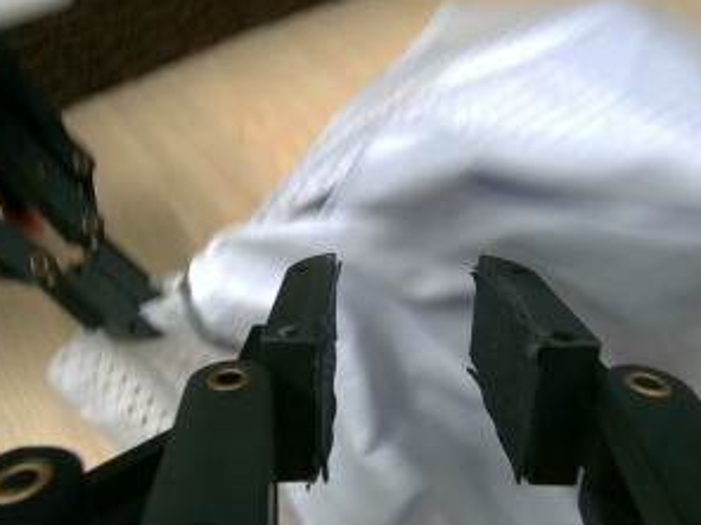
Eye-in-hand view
> is the camera less than 15 cm away from the surface at column 574, row 363
yes
> is the camera less than 90 cm away from the surface at column 342, row 31
yes
> is the camera less than 40 cm away from the surface at column 136, row 197
yes
> is the camera less than 20 cm away from the surface at column 76, row 39
no
> is the camera less than 23 cm away from the surface at column 98, row 62
no
> is the camera less than 10 cm away from the surface at column 290, row 329
yes
